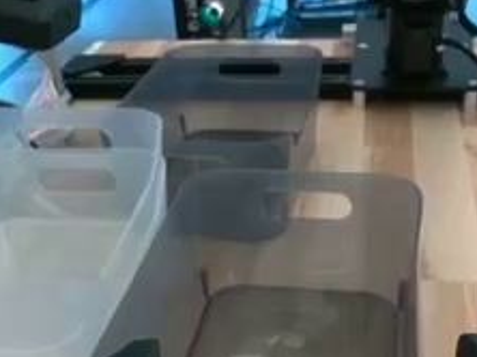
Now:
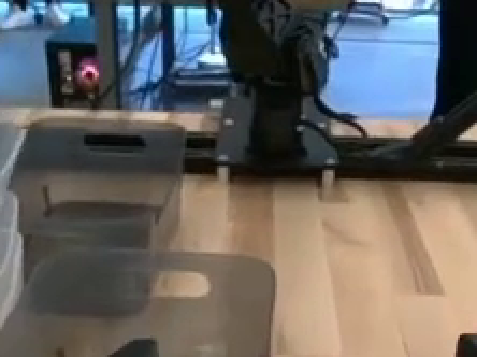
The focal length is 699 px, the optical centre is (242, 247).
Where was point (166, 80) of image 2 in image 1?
[290, 13]
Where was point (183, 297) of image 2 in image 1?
[324, 219]
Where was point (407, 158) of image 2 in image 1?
out of view
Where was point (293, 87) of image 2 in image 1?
[437, 3]
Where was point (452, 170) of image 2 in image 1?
out of view
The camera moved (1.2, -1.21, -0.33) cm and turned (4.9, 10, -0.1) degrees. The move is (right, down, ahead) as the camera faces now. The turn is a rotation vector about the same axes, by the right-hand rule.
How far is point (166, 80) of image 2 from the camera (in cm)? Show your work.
Match in image 1: (290, 13)
Lens distortion: small
With the camera's turn undone = (290, 13) rotated by (-4.9, -10, 0.1) degrees = (168, 77)
Parallax in y = 77 - 80 = -3 px, too small to triangulate
Depth ≈ 281.4 cm
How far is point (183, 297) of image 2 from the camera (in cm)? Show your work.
Match in image 1: (324, 219)
Lens distortion: small
With the camera's turn undone = (324, 219) rotated by (-4.9, -10, 0.1) degrees = (202, 279)
Parallax in x = 202 - 183 = 19 px
Pixels from centre = 202 - 242 = -40 px
Depth = (focal length · move right - pixels from centre · move ahead) / parallax = (699 · 1.2 - (-40) · (-0.33)) / 19 = (838.8 - 13.2) / 19 = 825.6 / 19 = 43.5 cm
